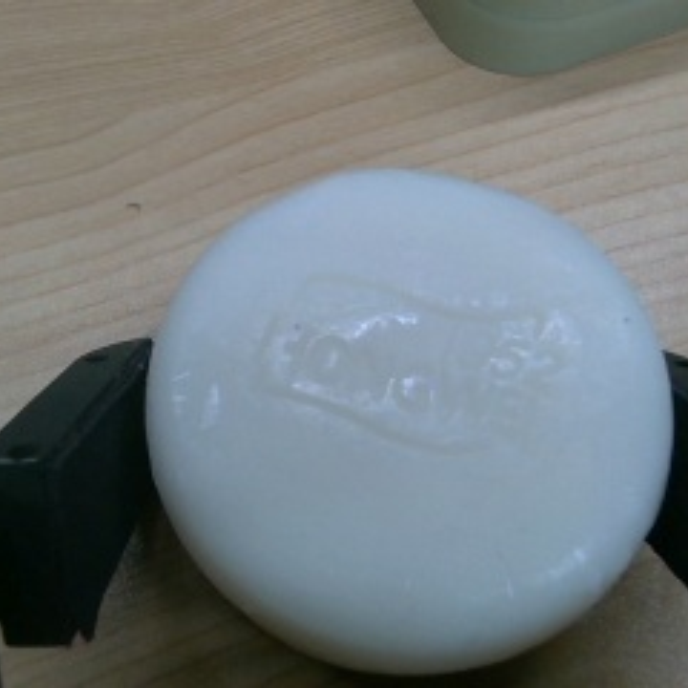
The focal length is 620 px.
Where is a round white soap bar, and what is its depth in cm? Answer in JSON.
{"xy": [408, 405], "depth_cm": 7.0}
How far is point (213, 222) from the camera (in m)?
0.126
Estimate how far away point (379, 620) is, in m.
0.063
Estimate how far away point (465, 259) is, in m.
0.076
